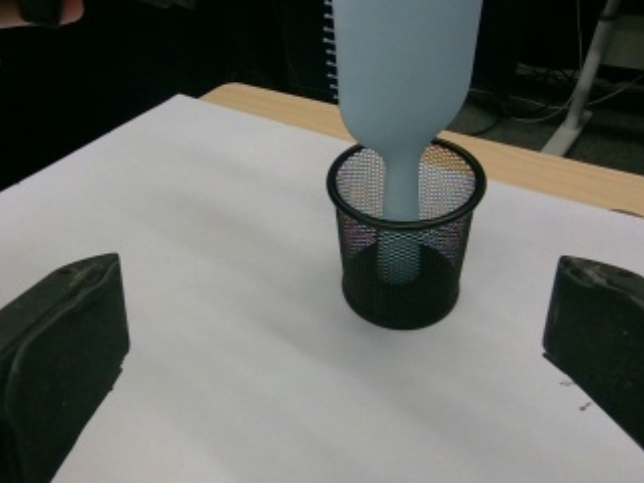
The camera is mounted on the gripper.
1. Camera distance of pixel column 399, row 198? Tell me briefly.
26.9 centimeters.
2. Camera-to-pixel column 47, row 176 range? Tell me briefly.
The camera is 48.1 centimeters from pixel column 47, row 176.
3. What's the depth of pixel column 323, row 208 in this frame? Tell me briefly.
Around 39.7 centimeters.
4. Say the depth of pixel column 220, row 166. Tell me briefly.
It's about 46.3 centimeters away.
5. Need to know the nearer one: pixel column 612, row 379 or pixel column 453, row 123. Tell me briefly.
Pixel column 612, row 379.
